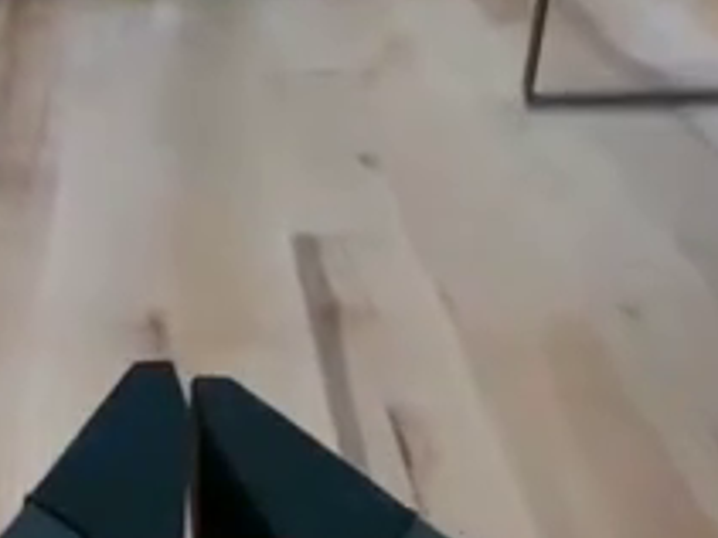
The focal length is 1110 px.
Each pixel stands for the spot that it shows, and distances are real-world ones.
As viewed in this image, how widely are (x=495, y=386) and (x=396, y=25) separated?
306mm

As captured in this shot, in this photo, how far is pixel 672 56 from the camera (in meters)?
0.574

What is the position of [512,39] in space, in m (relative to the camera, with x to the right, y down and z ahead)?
(0.073, -0.117, 0.589)

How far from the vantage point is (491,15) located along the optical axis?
2.042 feet

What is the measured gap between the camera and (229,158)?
469 mm

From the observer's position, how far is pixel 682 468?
0.324 m

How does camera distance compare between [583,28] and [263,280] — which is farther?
[583,28]

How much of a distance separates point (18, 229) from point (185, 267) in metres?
0.072

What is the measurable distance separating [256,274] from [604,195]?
14.2cm

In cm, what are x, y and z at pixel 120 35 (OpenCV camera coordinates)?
(-13.0, -12.8, 58.7)

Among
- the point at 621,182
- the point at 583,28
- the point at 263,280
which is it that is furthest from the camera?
the point at 583,28

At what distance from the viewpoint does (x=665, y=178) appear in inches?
18.42

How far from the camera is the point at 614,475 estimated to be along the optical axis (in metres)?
0.320

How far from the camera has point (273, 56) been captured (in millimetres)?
566

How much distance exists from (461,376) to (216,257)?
0.102m

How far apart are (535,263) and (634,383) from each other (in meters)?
0.068

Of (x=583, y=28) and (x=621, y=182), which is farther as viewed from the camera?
(x=583, y=28)

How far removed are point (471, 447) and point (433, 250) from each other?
4.10 inches

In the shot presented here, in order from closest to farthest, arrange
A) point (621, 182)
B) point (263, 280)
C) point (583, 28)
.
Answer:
point (263, 280)
point (621, 182)
point (583, 28)

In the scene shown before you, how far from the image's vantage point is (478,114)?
20.16 inches

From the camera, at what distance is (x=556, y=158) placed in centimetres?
47.9

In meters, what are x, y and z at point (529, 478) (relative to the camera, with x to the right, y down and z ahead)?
(0.042, 0.056, 0.316)
